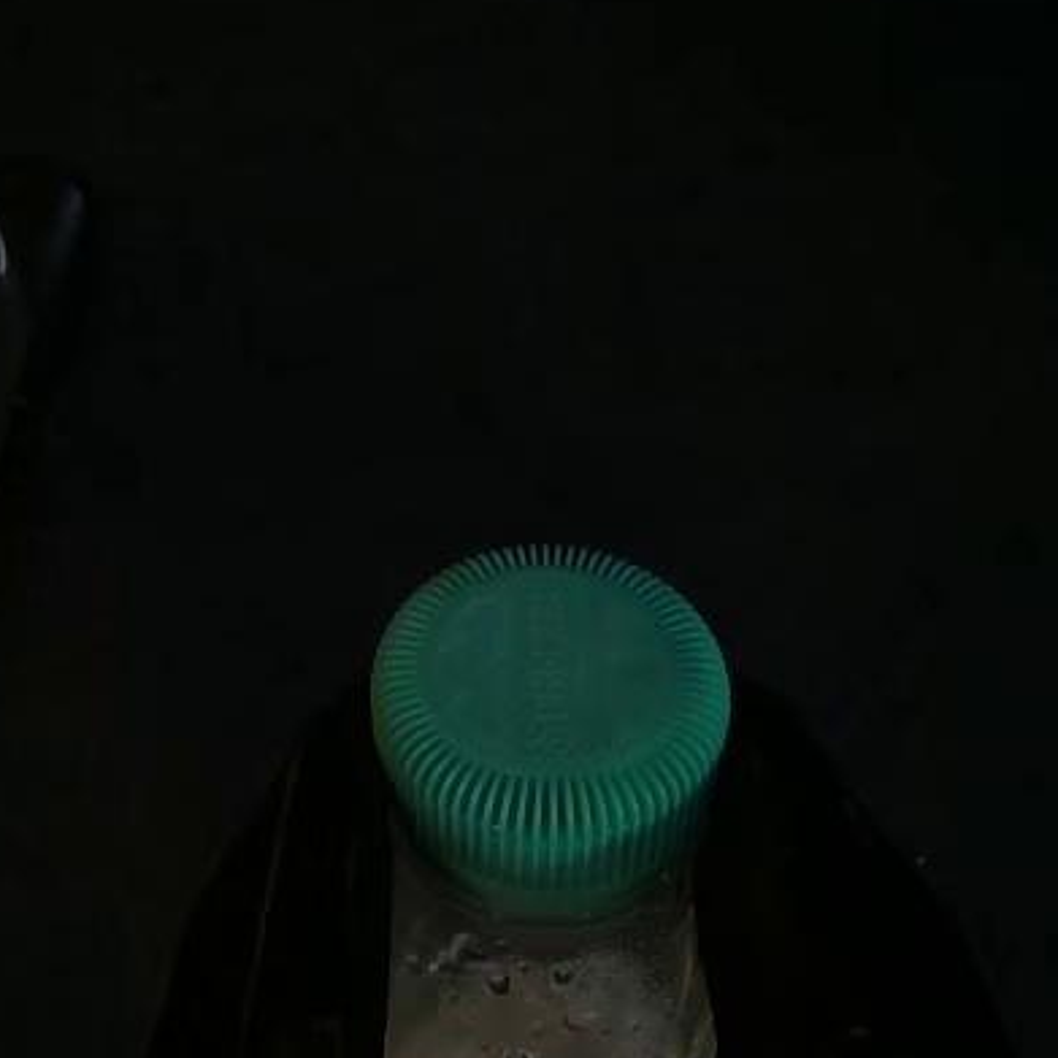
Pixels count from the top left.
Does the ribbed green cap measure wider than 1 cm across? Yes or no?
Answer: yes
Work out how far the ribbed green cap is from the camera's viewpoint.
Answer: ~8.2 cm
